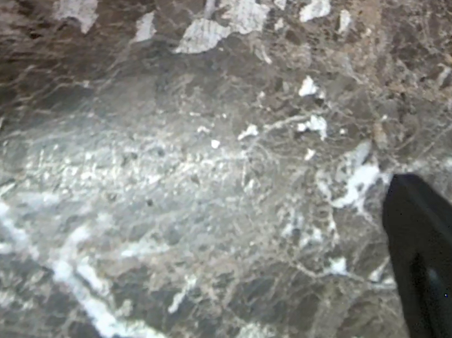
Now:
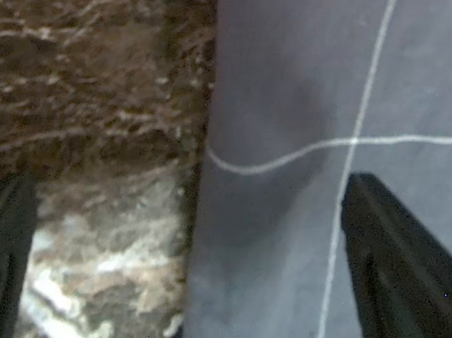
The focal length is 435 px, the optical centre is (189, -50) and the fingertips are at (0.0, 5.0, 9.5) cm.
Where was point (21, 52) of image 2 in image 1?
[72, 97]
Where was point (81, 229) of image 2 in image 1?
[109, 224]
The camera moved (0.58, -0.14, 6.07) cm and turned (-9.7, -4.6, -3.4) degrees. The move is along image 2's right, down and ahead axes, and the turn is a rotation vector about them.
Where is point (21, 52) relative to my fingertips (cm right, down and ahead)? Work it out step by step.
Same point in image 1: (72, 97)
Lens distortion: small
Without the rotation = (72, 97) rotated by (9.7, 4.6, 3.4) degrees = (107, 11)
Parallax in x = 107 - 21 = 86 px
Pixels from centre = 107 - 189 = -82 px
Depth = (focal length * move right - pixels from centre * move ahead) / parallax = (435 * 0.58 - (-82) * 6.07) / 86 = (252.3 - (-497.74)) / 86 = 750.04 / 86 = 8.7 cm
Right of the camera = (x - centre x) * depth / focal length = (21 - 189) * 8.7 / 435 = -3.4 cm
Down from the camera = (y - centre y) * depth / focal length = (52 - (-50)) * 8.7 / 435 = 2.0 cm
Offset = (right, down, depth) - fingertips = (-3.4, 2.0, 8.7) - (0.0, 5.0, 9.5) = (-3.4, -3.0, -0.8) cm
Between the fingers? no
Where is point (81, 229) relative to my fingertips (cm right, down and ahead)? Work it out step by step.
Same point in image 1: (109, 224)
Lens distortion: small
Without the rotation = (109, 224) rotated by (9.7, 4.6, 3.4) degrees = (137, 124)
Parallax in y = 124 - 229 = -105 px
Pixels from centre = 124 - (-50) = 174 px
Depth = (focal length * move down - pixels from centre * move ahead) / parallax = (435 * (-0.14) - 174 * 6.07) / (-105) = (-60.9 - 1056.18) / (-105) = -1117.08 / (-105) = 10.6 cm
Right of the camera ~ -2.6 cm
Down from the camera ~ 6.4 cm
Offset = (right, down, depth) - fingertips = (-2.6, 6.4, 10.6) - (0.0, 5.0, 9.5) = (-2.6, 1.4, 1.1) cm
Between the fingers? maybe
